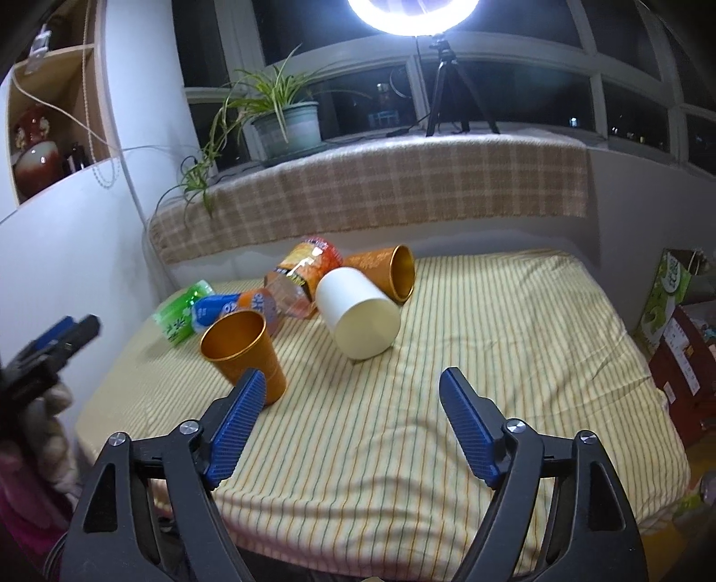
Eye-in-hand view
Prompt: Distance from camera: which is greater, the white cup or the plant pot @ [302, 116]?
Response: plant pot

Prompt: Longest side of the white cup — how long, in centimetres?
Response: 11.0

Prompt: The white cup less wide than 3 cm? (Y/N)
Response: N

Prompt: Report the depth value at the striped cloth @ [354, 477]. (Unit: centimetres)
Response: 18.7

